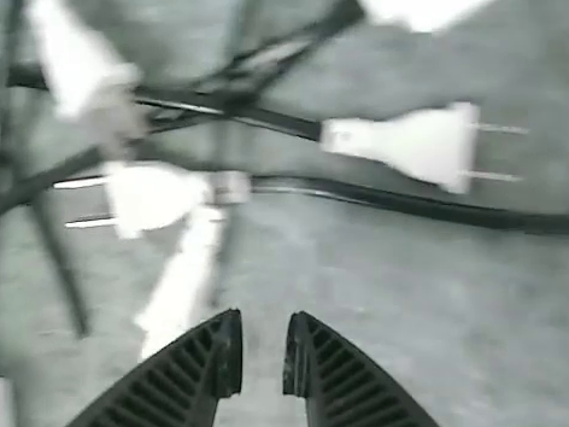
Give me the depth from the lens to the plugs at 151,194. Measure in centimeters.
17.6 centimeters

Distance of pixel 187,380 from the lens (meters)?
0.102 meters

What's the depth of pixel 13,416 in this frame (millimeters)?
197 millimeters

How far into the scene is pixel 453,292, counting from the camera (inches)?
6.8 inches

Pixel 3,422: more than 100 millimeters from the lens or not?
yes

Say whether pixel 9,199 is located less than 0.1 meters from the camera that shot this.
no

